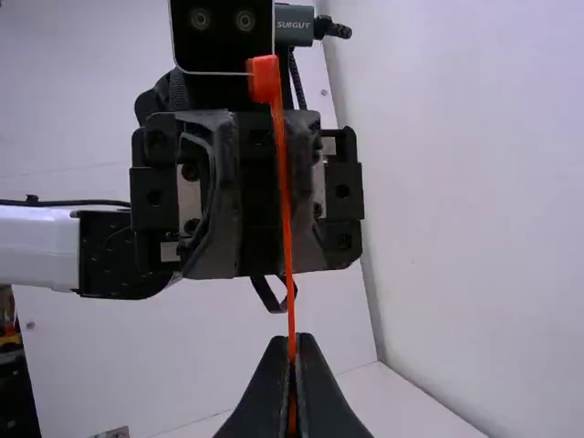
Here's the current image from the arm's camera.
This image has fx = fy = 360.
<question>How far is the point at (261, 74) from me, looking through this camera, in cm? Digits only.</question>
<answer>8.4</answer>
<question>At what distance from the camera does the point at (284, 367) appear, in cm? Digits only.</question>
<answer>7.4</answer>
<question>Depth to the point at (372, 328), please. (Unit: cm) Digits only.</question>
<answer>94.8</answer>
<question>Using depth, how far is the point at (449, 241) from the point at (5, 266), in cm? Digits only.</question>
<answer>63.0</answer>
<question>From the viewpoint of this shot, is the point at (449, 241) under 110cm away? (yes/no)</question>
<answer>yes</answer>
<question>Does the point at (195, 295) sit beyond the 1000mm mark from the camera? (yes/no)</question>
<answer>no</answer>
